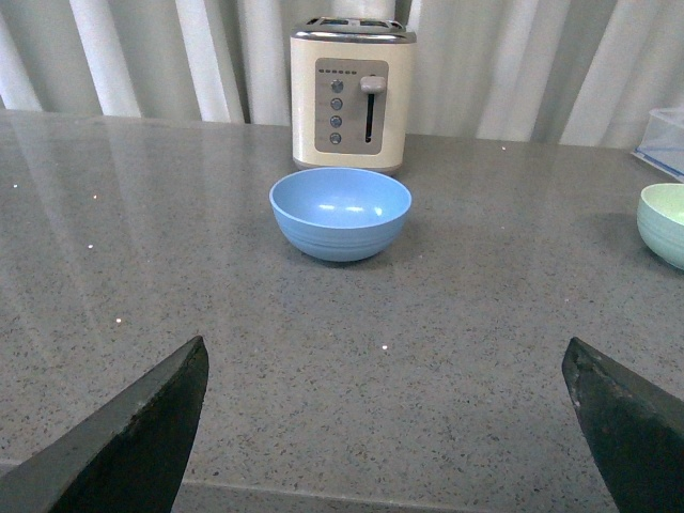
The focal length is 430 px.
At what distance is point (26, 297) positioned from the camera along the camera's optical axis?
1.123 feet

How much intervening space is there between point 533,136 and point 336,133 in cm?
46.0

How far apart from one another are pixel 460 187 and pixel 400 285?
263mm

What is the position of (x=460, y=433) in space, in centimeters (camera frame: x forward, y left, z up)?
(24.9, -6.9, -10.0)

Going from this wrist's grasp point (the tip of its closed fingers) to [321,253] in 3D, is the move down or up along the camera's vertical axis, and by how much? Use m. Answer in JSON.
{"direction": "up", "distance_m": 0.030}

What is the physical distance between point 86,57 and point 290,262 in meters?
0.662

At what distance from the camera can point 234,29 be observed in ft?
2.397

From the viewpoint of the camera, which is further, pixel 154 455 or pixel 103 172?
pixel 103 172

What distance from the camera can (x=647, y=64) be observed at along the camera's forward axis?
2.358ft

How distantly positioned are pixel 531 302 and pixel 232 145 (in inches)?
20.74

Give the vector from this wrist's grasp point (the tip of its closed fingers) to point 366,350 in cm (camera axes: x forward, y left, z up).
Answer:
(20.6, -0.9, -4.1)

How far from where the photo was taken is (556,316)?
1.155 feet

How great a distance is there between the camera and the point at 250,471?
221mm

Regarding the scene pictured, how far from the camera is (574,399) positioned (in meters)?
0.096

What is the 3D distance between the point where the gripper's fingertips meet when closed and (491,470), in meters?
0.172

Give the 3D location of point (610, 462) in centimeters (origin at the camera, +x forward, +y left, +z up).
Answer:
(8.5, -5.4, -4.0)

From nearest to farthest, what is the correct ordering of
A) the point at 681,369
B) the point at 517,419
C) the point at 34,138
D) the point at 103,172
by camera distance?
the point at 517,419 → the point at 681,369 → the point at 103,172 → the point at 34,138

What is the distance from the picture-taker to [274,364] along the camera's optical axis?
0.952 ft

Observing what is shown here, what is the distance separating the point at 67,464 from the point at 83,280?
1.168ft

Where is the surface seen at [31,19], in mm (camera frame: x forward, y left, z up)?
(737, 539, 423)

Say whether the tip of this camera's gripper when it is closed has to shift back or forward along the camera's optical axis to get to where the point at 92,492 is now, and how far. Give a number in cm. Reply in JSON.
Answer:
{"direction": "back", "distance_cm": 4.1}

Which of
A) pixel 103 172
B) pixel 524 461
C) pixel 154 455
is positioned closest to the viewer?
pixel 154 455

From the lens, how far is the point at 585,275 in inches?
16.08

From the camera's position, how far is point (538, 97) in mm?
734

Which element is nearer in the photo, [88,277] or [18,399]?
[18,399]

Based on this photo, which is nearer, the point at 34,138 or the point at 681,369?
the point at 681,369

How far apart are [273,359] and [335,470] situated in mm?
93
